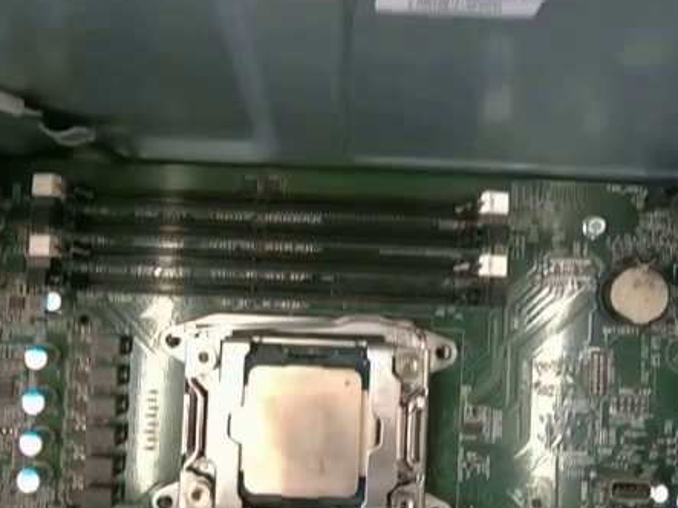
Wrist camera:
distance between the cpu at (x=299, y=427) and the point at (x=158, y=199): 93 mm
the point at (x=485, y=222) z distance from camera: 200 mm
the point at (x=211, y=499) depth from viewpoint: 198 mm
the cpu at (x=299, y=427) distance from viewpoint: 198 mm
